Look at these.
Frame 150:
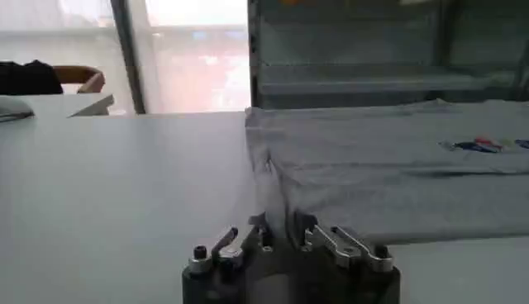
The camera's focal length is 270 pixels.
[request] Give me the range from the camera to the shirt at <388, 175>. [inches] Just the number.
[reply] 11.4
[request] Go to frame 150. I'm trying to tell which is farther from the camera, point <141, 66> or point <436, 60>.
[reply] point <141, 66>
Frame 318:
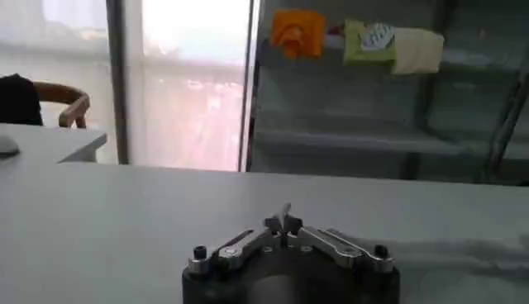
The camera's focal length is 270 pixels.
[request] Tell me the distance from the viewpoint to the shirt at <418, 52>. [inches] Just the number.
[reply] 39.0
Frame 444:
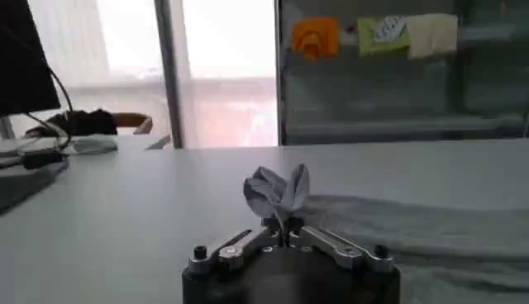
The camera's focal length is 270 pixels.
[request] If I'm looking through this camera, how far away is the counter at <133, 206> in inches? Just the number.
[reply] 14.9
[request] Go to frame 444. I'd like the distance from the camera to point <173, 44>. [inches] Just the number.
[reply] 66.0
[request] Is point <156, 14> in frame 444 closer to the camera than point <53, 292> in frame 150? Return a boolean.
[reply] false
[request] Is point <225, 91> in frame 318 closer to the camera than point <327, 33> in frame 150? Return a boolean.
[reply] false
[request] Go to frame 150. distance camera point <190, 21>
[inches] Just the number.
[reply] 56.7
